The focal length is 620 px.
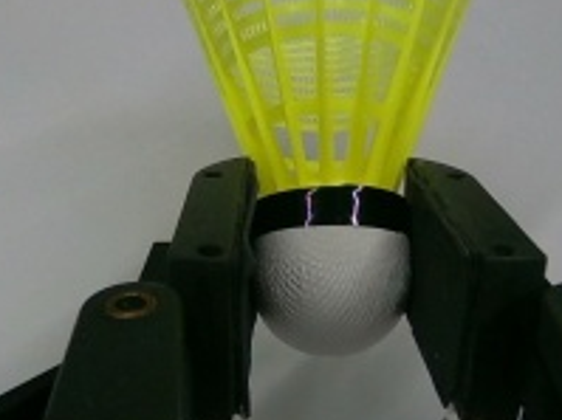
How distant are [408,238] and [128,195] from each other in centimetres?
8.3

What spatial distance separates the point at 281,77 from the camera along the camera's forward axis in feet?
0.298

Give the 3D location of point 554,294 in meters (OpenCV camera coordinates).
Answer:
(0.033, 0.010, 0.074)

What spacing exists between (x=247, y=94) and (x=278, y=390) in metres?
0.066

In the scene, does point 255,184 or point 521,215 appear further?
point 521,215

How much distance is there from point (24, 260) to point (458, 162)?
11.8cm

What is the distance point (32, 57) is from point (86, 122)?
3.2 centimetres

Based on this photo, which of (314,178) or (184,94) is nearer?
(314,178)

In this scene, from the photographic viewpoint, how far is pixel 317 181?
94mm

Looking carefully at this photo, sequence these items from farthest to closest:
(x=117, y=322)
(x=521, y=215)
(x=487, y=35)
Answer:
1. (x=487, y=35)
2. (x=521, y=215)
3. (x=117, y=322)

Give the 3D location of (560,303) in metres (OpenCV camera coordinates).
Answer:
(0.033, 0.011, 0.072)

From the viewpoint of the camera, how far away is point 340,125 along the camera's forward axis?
93 millimetres

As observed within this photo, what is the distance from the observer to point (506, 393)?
0.081 meters

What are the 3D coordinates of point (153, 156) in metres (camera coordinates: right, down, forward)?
(-0.034, -0.014, 0.164)

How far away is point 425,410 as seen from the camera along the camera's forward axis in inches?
5.14

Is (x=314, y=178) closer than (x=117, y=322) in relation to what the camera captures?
No

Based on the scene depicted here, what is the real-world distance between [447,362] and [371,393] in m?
0.052

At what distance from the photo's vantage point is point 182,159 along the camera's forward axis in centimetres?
16.4

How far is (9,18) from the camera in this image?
0.190m

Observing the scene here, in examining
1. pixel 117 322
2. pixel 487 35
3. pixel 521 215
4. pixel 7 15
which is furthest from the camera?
pixel 487 35

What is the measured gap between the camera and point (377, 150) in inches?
3.78

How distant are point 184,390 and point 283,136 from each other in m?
0.045

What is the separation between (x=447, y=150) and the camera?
0.177 m
